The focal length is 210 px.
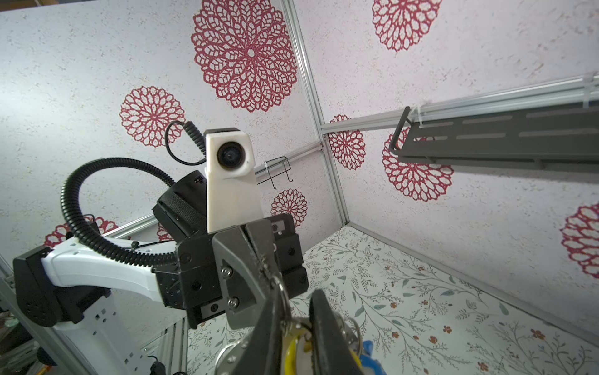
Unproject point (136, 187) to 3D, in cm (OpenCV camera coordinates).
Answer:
(-50.2, 1.6, 65.1)

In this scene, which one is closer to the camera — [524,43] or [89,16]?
[524,43]

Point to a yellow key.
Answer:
[292, 351]

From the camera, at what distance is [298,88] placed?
2.755 feet

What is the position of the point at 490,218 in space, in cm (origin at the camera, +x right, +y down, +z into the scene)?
(43.9, 7.7, 47.6)

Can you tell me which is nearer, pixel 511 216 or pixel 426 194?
pixel 511 216

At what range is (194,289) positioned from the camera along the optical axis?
15.9cm

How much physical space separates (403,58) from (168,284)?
2.040 ft

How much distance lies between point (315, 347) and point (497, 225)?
1.937ft

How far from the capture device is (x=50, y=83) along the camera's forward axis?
54.1cm

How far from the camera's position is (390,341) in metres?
0.469

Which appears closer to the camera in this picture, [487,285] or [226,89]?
[487,285]

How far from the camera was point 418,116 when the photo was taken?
1.615 feet

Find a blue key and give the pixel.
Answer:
(366, 354)

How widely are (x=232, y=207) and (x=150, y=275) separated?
17.6 cm

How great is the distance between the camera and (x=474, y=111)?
0.393 m

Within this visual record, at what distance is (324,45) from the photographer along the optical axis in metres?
0.712

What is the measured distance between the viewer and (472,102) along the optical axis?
391 mm

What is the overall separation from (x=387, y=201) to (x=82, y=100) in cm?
95.5
